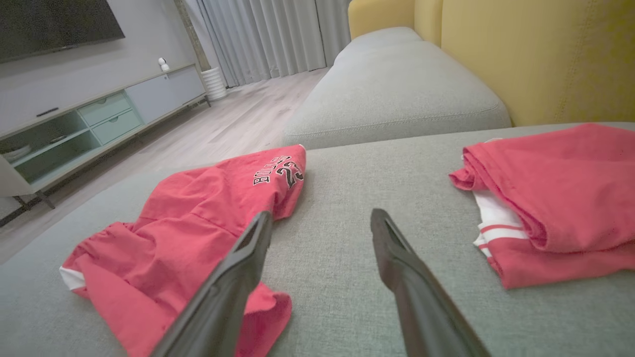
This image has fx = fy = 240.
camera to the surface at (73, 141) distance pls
around 1715 mm
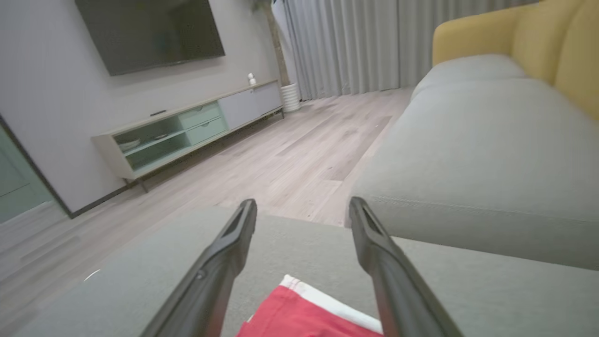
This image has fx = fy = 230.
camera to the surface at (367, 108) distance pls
around 2644 mm
